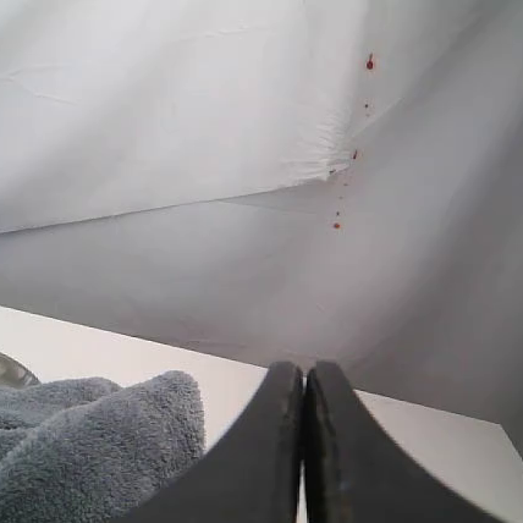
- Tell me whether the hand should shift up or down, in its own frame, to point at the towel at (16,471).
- In the gripper frame, the vertical direction toward the towel at (16,471) is down.
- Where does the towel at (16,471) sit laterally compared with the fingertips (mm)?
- 135mm left to line up with the towel at (16,471).
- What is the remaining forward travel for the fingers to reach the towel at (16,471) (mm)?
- Estimated 141mm.
